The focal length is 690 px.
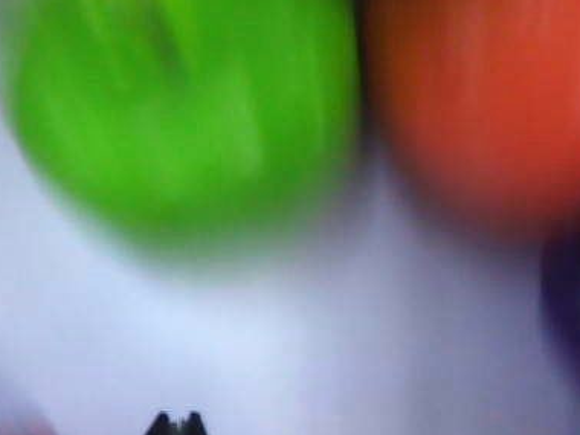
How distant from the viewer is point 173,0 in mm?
132

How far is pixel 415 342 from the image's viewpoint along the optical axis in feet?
0.631

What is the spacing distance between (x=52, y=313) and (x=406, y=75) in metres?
0.116

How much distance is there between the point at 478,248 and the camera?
0.645 ft

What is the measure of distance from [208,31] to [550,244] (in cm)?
11.6

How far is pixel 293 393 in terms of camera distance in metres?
0.190

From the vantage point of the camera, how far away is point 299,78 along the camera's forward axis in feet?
0.438

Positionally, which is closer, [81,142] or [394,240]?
[81,142]

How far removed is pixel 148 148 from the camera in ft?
0.428

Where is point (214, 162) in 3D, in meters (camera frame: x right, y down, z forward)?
(-0.014, -0.010, 0.132)

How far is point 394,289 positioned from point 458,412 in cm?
3.5

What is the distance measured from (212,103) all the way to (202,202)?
0.064 ft

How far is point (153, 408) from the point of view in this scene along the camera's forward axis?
0.617 feet

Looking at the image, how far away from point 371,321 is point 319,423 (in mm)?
30

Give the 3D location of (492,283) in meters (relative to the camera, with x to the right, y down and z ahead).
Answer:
(0.055, 0.017, 0.195)

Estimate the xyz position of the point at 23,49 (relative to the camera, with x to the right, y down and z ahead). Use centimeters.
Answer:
(-5.4, -3.4, 13.6)

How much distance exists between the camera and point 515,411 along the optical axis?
19.1 cm

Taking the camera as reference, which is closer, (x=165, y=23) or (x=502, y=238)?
(x=165, y=23)

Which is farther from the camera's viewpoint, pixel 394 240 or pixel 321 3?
pixel 394 240

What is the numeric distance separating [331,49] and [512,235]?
88 mm

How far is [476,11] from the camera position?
5.07 inches
